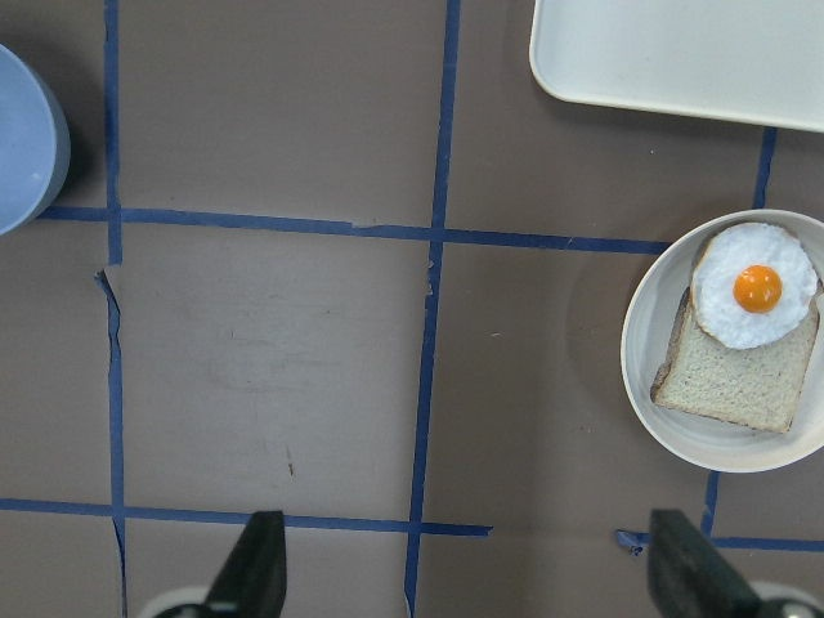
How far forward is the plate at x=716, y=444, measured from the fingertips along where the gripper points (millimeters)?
297 mm
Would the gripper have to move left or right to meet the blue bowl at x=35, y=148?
left
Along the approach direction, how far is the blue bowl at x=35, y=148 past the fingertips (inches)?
11.0 in
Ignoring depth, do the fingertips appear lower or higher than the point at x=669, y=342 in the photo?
lower
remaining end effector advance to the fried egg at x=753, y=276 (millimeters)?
273 mm
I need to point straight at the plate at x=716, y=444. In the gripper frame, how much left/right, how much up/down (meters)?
0.219 m to the right / 0.080 m down
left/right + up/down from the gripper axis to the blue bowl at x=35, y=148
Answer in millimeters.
285 mm to the left / 143 mm up
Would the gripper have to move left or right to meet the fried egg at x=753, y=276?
right
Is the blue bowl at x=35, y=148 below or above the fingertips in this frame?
above
